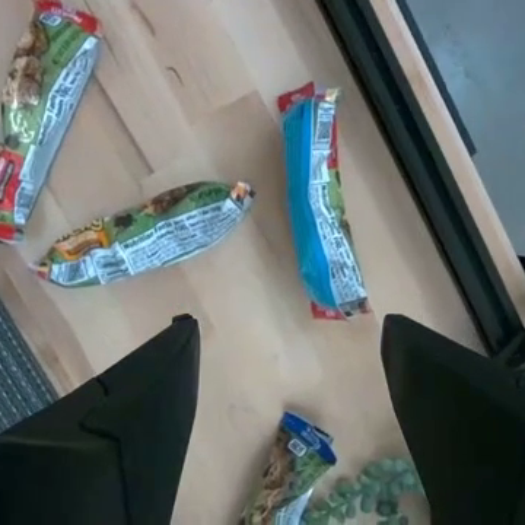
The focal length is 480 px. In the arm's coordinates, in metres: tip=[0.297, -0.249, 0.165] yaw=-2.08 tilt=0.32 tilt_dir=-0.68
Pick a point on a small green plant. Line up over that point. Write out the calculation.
Small green plant: pixel (368, 495)
Where the gripper would land: (260, 279)
Error right in the picture ≈ 0.067 m
Error up in the picture ≈ -0.135 m
Picture right, in the arm's axes = (cos(yaw), sin(yaw)) = (cos(-2.08), sin(-2.08)) = (-0.487, -0.873)
Picture up, in the arm's axes = (-sin(yaw), cos(yaw)) = (0.873, -0.487)
Move = error right × picture right + error up × picture up = 0.067 × (-0.487, -0.873) + (-0.135) × (0.873, -0.487) = (-0.150, 0.007) m
Goal = tip + move = (0.297, -0.249) + (-0.150, 0.007) = (0.147, -0.242) m
Length of the move = √((-0.150)² + 0.007²) = 0.150 m
Lined up to begin with (within 0.02 m)? 0.150 ≥ 0.02, so no
